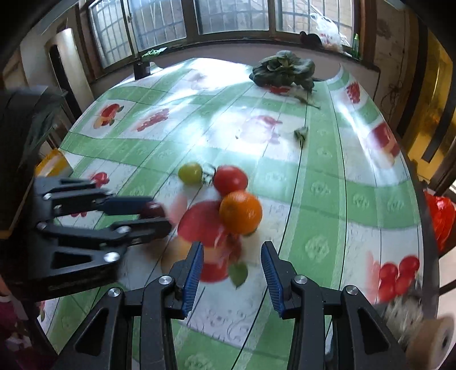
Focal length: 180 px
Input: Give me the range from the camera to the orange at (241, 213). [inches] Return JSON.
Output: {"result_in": 5.2}
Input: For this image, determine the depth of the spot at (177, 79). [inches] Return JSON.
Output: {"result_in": 15.6}
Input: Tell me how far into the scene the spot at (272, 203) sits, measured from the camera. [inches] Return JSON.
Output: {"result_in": 6.7}
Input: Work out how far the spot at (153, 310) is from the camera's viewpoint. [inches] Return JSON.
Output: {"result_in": 2.1}
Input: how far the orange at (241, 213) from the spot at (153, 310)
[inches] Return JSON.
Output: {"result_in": 3.7}
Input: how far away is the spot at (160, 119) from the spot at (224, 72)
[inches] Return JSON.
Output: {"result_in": 11.1}
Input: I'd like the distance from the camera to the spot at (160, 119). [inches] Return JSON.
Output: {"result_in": 11.9}
